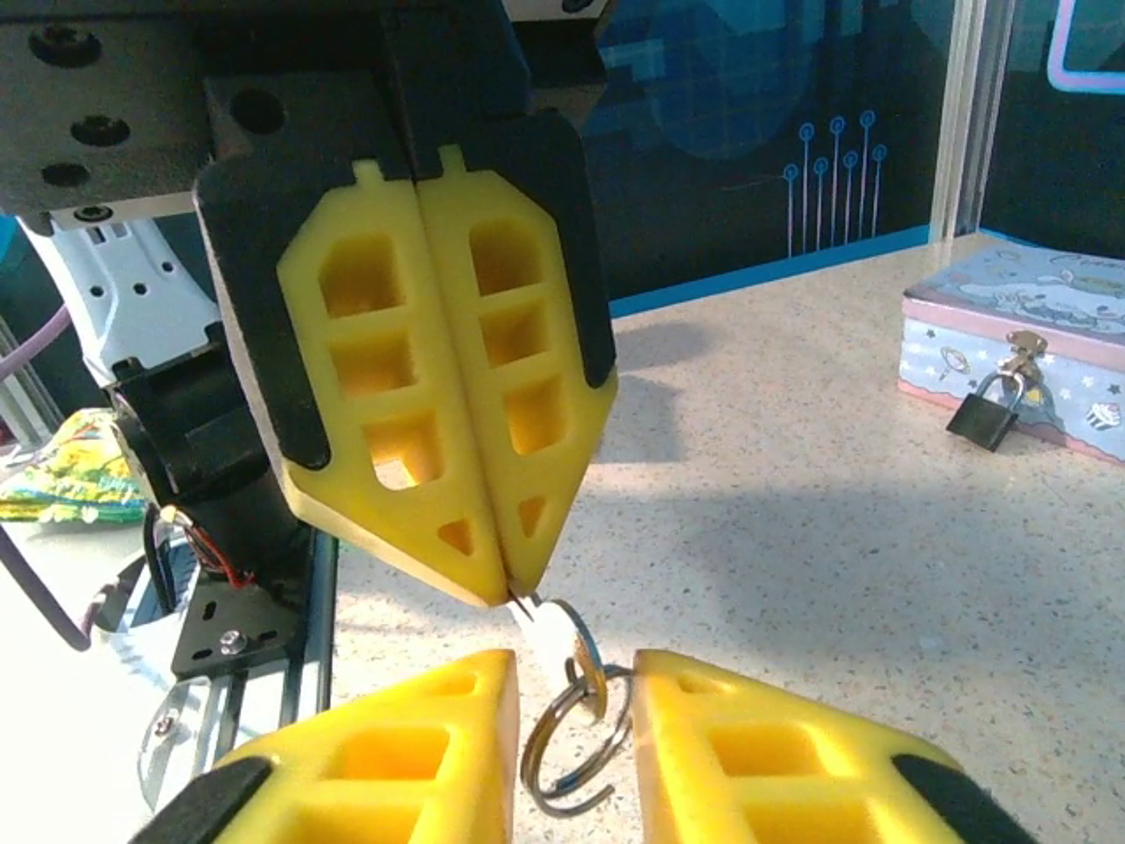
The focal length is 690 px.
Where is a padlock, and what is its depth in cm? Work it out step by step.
Position in the image: (981, 421)
Opposite edges: (969, 440), (1014, 373)
Size in the image = √((1014 − 969)² + (440 − 373)²) = 81 px
Real size ≈ 5.1 cm
Depth = focal length × real size / size in the image = 690 × 5.1 / 81 = 43.4 cm
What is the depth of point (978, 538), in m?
0.370
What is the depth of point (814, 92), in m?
0.723
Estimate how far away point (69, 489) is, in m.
0.506
